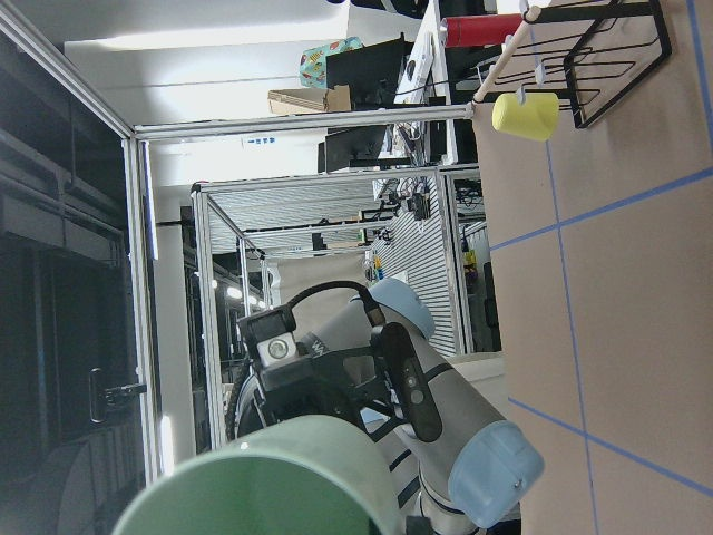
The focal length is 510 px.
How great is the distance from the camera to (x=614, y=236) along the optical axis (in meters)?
0.821

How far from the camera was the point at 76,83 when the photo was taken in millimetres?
1143

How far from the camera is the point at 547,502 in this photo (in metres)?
1.192

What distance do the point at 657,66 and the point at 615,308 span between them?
0.372 metres

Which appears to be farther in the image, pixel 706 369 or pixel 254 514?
pixel 706 369

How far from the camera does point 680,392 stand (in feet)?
2.306

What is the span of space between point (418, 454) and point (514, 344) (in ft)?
3.080

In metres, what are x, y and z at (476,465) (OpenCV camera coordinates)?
(0.090, 0.150, 0.386)

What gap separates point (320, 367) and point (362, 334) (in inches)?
3.47

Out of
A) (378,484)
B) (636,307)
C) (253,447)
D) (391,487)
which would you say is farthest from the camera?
(636,307)

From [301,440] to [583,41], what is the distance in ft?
2.861

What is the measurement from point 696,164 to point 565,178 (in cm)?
33.0

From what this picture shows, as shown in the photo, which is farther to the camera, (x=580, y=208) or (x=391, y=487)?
(x=580, y=208)

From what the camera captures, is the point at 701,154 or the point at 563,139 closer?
the point at 701,154

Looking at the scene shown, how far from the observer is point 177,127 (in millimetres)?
1399

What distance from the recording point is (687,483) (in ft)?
2.318

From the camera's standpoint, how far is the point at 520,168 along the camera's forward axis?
114.7 cm

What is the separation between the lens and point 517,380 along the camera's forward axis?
1.302 metres

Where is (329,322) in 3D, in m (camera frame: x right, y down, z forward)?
(-0.025, 0.052, 0.465)

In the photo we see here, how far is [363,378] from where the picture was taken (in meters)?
0.392

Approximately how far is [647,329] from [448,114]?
0.857 metres

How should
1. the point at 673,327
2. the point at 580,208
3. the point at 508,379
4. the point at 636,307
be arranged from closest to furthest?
the point at 673,327 < the point at 636,307 < the point at 580,208 < the point at 508,379

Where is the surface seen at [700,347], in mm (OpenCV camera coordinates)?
(441, 105, 658)
